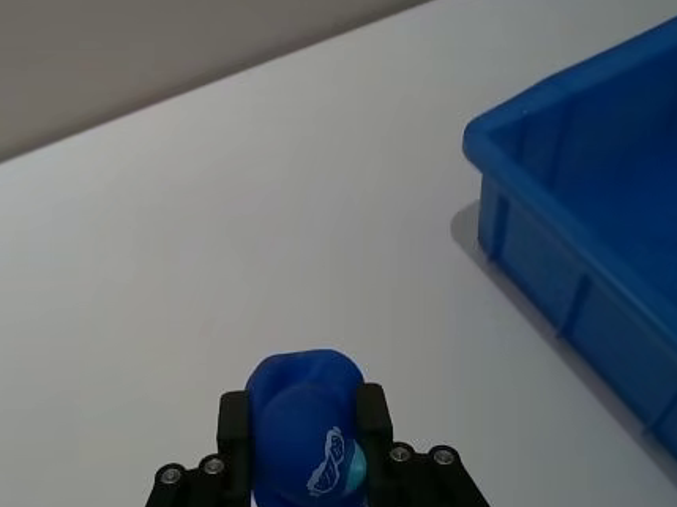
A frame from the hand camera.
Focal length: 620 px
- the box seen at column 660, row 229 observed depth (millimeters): 287
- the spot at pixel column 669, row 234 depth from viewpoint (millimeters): 285
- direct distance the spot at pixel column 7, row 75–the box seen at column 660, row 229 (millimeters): 344
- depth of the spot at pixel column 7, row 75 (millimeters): 330
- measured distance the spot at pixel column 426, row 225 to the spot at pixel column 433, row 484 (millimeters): 174
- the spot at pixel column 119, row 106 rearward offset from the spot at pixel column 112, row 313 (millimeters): 91
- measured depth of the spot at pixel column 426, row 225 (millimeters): 311
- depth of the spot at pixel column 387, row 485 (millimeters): 154
